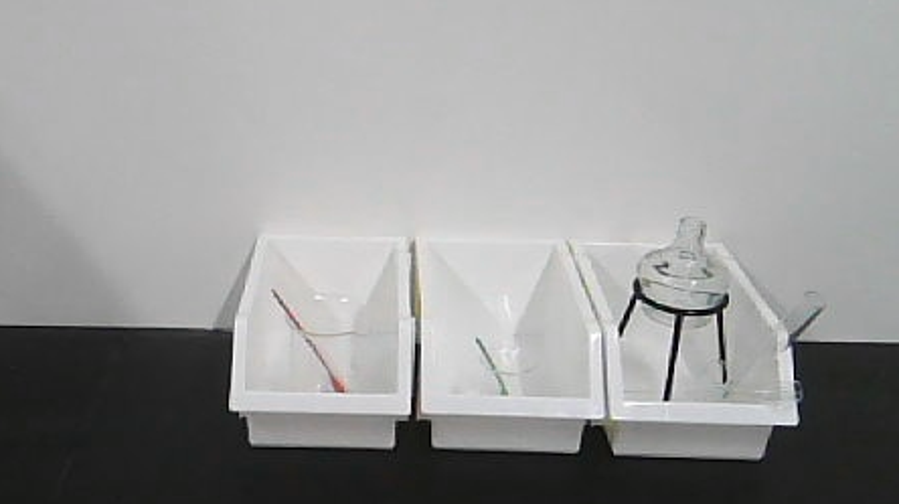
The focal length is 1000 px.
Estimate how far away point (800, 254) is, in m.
1.03
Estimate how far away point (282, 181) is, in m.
1.01
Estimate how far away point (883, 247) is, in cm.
101.1
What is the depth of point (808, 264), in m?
1.03
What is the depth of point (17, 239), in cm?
104.3
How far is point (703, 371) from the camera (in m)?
1.00
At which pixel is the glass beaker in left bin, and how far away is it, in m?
(324, 324), 1.041 m
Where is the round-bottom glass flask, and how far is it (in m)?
(681, 282), 0.901 m
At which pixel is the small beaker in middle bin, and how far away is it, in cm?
(499, 365), 97.9 cm
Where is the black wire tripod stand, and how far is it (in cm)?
(719, 310), 94.5 cm
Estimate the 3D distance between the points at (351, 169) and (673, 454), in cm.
40.5
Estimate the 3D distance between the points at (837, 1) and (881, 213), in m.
0.22
